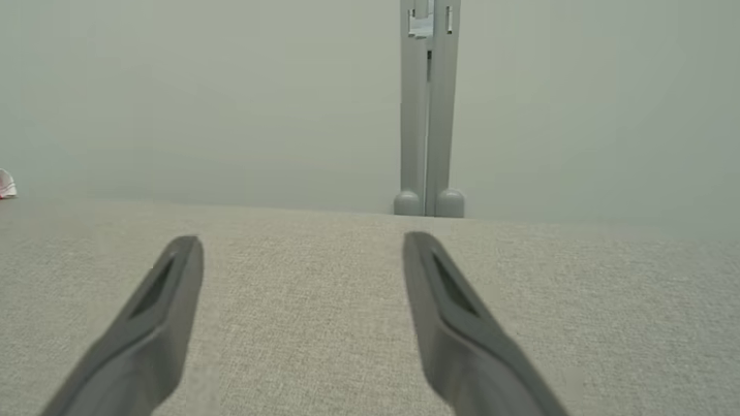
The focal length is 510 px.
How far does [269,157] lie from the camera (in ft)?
2.345

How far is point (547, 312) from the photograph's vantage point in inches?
12.82

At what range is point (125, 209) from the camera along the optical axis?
1.532 ft

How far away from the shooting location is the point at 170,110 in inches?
27.60

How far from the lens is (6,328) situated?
29.8 cm

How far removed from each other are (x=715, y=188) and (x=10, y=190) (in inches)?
32.31

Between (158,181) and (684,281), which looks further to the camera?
(158,181)

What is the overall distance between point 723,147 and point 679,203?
0.258 feet

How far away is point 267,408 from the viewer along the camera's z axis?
0.824 ft

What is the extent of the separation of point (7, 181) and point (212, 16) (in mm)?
325

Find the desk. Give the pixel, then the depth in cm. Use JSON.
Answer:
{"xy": [656, 355], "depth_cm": 29.5}

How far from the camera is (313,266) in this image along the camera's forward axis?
37.1 centimetres

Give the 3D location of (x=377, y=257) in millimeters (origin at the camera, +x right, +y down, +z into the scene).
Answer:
(5, 37, 383)

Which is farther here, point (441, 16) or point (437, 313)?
point (441, 16)

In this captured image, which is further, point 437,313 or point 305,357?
point 305,357

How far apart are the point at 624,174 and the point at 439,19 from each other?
29.0 centimetres

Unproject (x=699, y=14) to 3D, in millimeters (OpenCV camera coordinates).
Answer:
(337, -200, 576)

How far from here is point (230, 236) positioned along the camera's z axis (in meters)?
0.414
